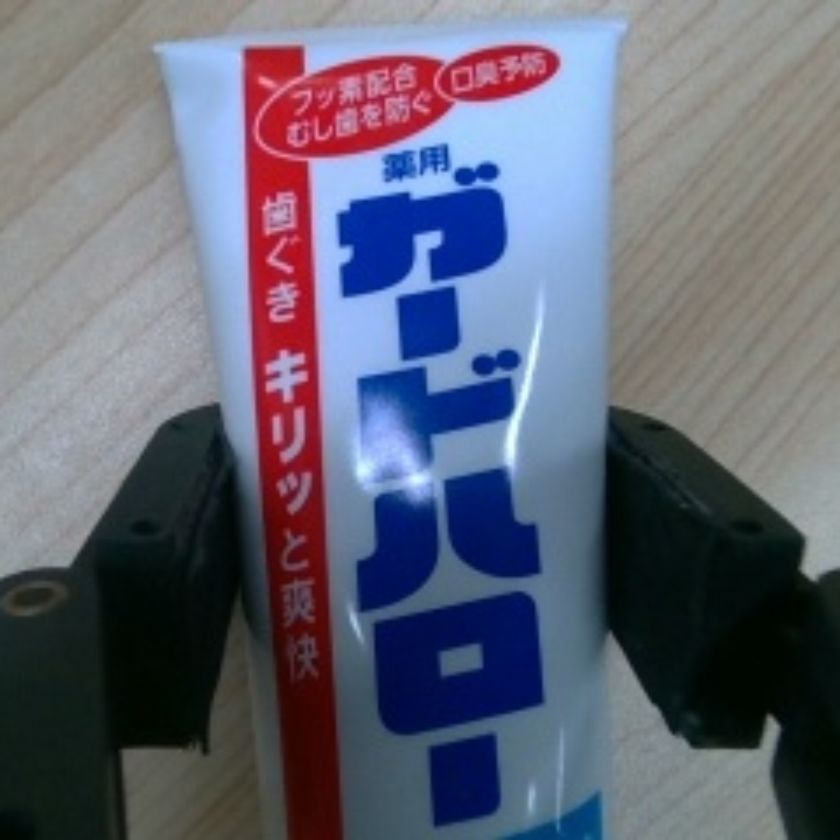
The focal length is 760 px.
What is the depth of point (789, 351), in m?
0.112
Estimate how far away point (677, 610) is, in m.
0.071
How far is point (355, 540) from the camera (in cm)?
8.3
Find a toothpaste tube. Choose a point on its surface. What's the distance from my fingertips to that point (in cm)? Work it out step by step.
Where the fingertips would meet: at (394, 470), depth: about 11.4 cm
Toothpaste tube: at (397, 148), depth: about 9.1 cm
Ahead = object depth - fingertip depth = 9.1 - 11.4 = -2.3 cm
Right of the fingertips: about -0.2 cm
Down from the fingertips: about -4.0 cm
Total distance = sqrt(ahead^2 + right^2 + down^2) = sqrt((-2.3)^2 + (-0.2)^2 + (-4.0)^2) = 4.6 cm
